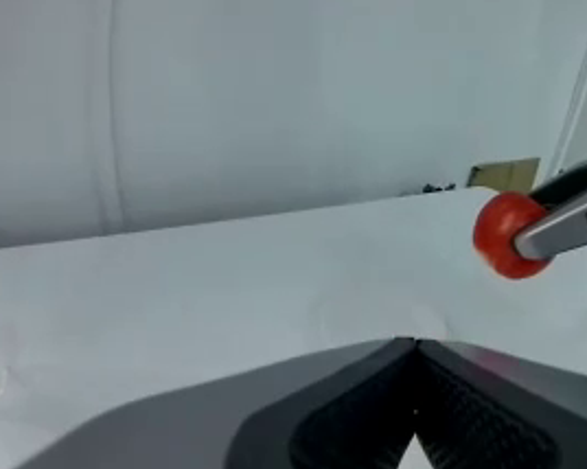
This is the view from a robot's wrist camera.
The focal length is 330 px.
Work out which of the point at (248, 327) and the point at (224, 174) is closer to the camera. The point at (248, 327)
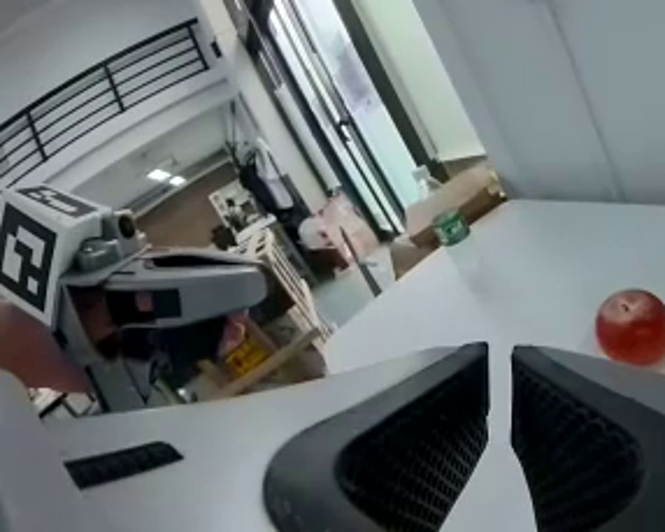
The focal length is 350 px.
Work out which of the point at (373, 124) and the point at (187, 196) is closer to the camera. The point at (373, 124)
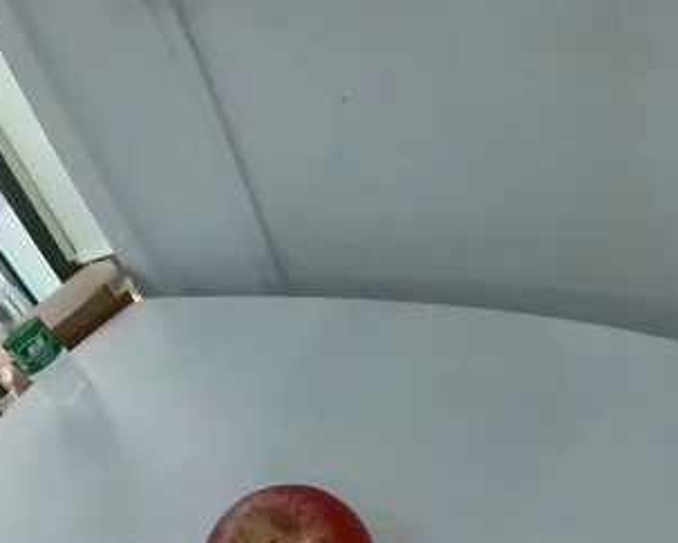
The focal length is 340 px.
Work out which of the point at (177, 532) and the point at (298, 99) is closer to the camera. The point at (177, 532)
